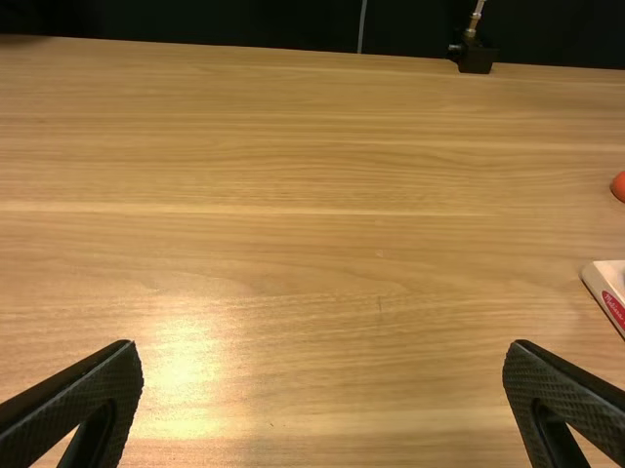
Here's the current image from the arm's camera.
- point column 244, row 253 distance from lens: 27.2 cm.
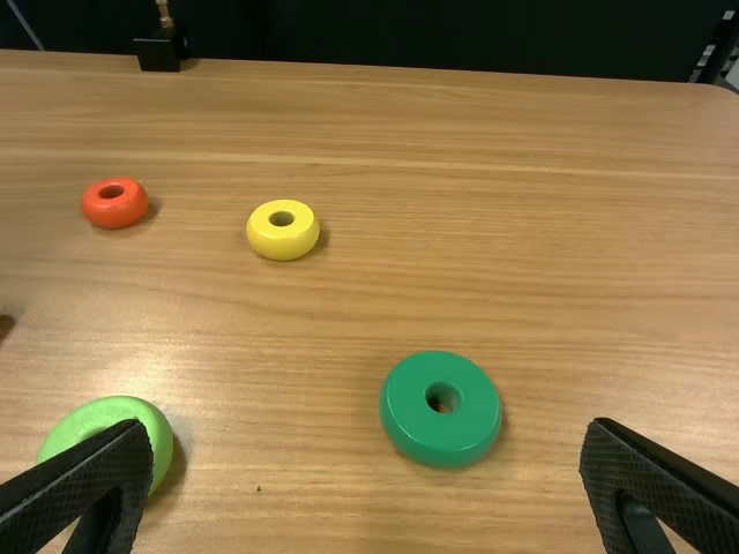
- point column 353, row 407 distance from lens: 22.7 cm.
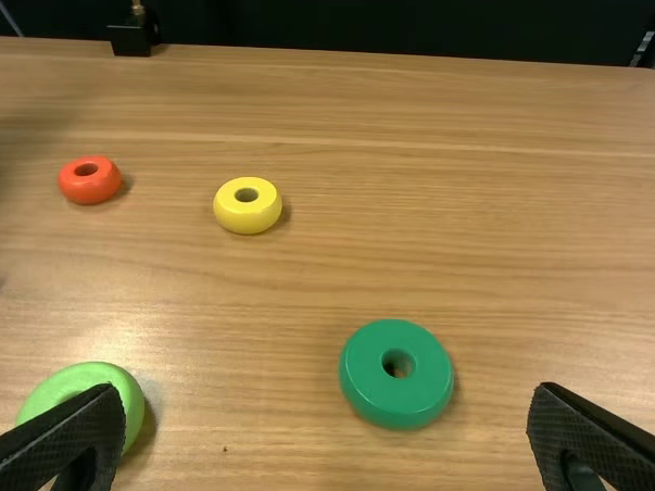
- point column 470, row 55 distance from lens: 63.2 cm.
